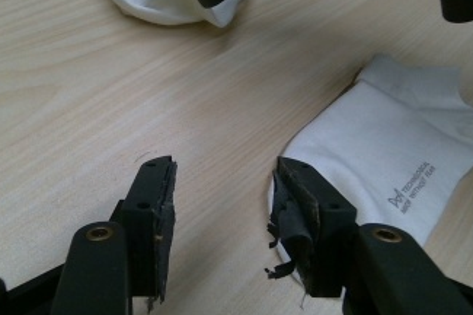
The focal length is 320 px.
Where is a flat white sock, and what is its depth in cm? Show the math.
Pixel: (390, 159)
Edges: (347, 93), (453, 187)
Size in pixels = √((453 - 347)² + (187 - 93)²) = 142 px
True size ≈ 8.0 cm
Depth = focal length × true size / size in pixels = 320 × 8.0 / 142 = 18.0 cm
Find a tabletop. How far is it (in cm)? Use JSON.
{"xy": [22, 102], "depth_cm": 15.3}
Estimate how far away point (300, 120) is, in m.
0.181
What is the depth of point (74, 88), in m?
0.163
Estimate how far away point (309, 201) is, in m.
0.080
